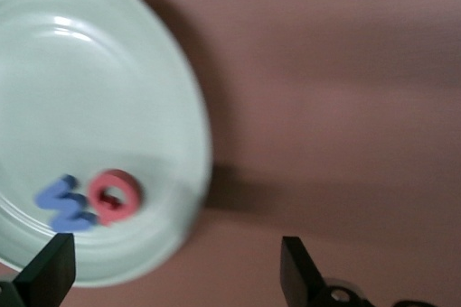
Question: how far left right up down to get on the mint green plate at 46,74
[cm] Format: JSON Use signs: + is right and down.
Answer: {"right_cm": -8.3, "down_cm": -8.6}

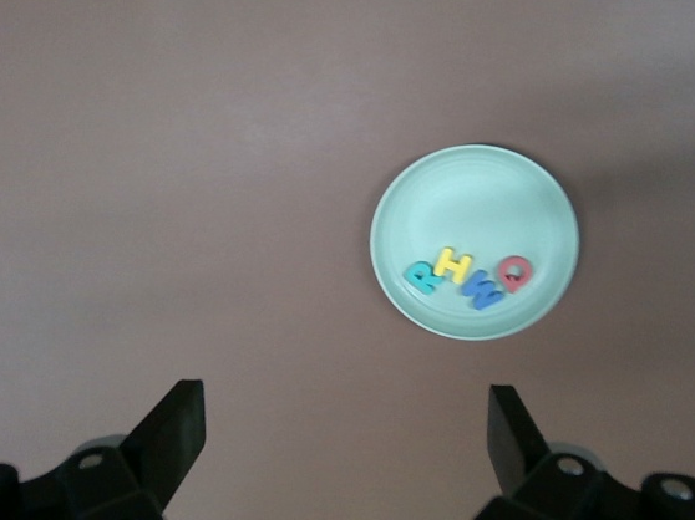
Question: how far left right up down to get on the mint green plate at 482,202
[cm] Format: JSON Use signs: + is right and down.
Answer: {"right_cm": 11.5, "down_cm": -5.8}

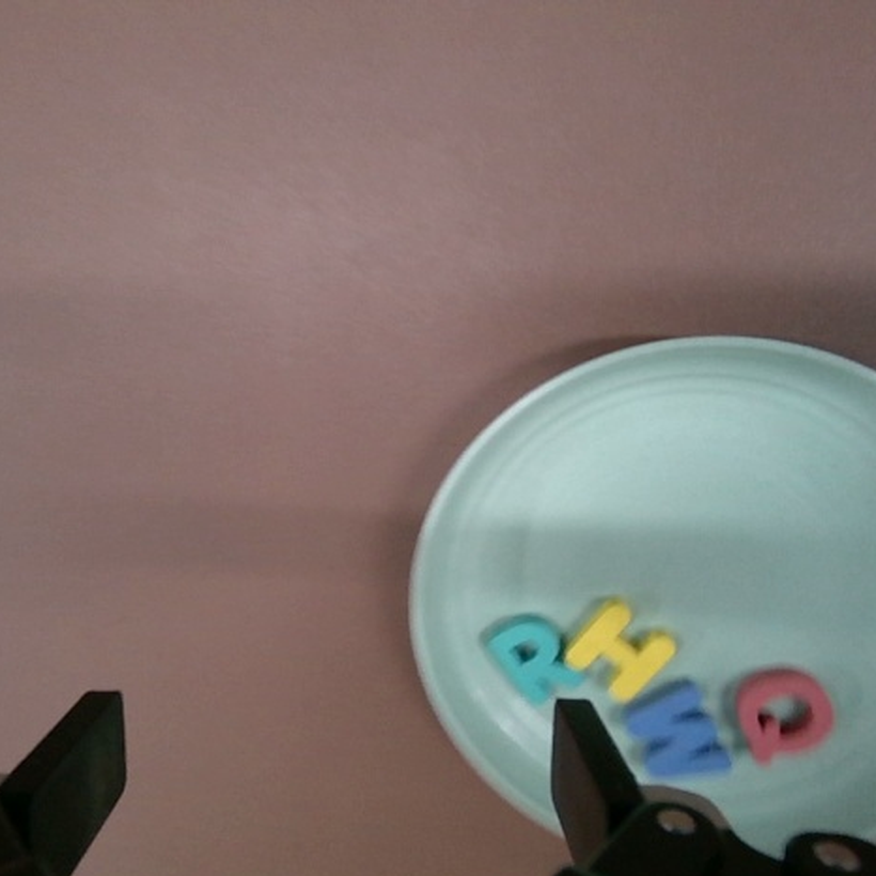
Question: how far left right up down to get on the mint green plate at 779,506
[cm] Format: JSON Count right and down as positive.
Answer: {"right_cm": 15.1, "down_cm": -3.7}

